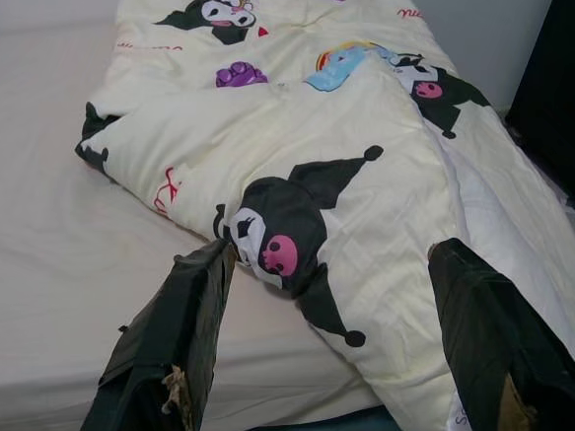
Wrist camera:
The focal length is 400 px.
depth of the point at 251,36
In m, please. It's roughly 0.733 meters from the lens.
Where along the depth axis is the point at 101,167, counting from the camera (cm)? The depth is 53.4 centimeters.
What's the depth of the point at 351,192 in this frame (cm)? 35.8 centimeters, roughly.
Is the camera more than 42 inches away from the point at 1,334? no
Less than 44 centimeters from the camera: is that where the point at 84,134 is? no
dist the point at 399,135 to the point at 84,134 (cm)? Around 45.5 centimeters.
